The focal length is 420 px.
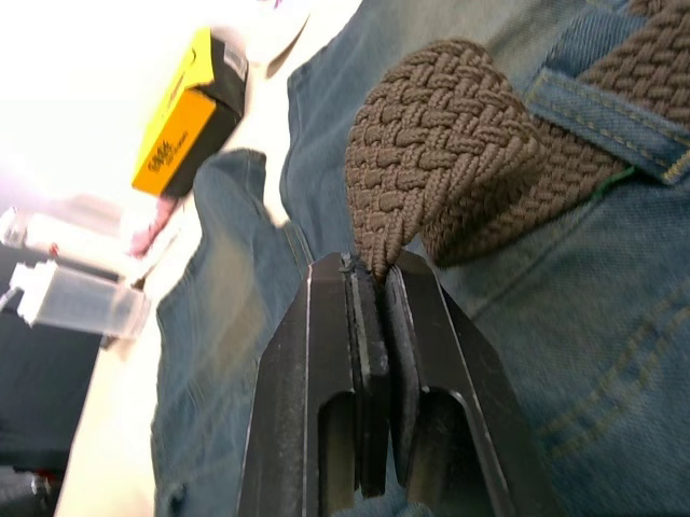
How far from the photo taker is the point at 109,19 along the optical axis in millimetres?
573

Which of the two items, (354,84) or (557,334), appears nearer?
(557,334)

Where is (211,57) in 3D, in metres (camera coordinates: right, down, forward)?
(-0.174, -0.259, 0.552)

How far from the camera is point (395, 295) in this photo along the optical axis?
7.2 centimetres

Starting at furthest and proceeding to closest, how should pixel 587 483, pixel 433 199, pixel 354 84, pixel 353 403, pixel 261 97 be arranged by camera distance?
pixel 261 97 > pixel 354 84 > pixel 587 483 > pixel 433 199 > pixel 353 403

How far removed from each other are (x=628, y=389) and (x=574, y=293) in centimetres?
3.0

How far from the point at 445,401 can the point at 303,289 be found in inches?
1.20

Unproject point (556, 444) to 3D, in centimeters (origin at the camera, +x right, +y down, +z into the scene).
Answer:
(5.9, 5.3, 11.6)

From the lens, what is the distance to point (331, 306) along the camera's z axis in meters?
0.069

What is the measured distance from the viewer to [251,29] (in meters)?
0.598

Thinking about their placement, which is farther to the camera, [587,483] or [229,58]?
[229,58]

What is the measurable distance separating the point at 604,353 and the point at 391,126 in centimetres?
8.8

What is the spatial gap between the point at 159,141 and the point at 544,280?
55.7cm

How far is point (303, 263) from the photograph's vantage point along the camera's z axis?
275mm

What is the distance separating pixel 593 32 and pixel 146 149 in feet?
1.967

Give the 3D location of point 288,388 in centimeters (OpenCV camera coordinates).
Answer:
(-0.8, 1.9, 5.9)

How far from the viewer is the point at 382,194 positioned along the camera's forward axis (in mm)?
83

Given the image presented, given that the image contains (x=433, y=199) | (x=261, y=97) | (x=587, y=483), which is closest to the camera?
(x=433, y=199)

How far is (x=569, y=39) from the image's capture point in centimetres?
13.1

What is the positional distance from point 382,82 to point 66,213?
0.897 meters

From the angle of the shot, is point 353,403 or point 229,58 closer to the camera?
point 353,403

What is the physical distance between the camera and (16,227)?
71.4 cm

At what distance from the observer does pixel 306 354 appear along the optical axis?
0.061m
